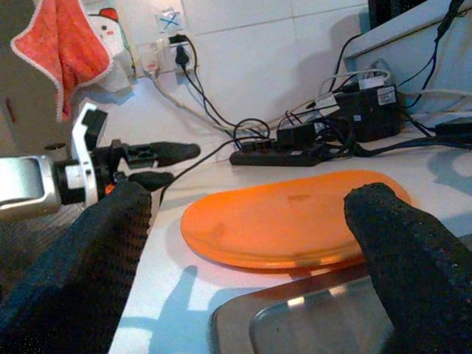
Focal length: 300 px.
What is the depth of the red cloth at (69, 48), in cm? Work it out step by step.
True size ~ 14.0 cm
Opposite edges: (38, 69), (95, 32)
Apparent size = sqrt((95 - 38)**2 + (69 - 32)**2) = 68 px
Distance = focal length * true size / apparent size = 300 * 14.0 / 68 = 61.8 cm
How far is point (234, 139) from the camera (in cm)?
78.1
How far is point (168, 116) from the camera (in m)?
0.767
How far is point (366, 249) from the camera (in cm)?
8.9
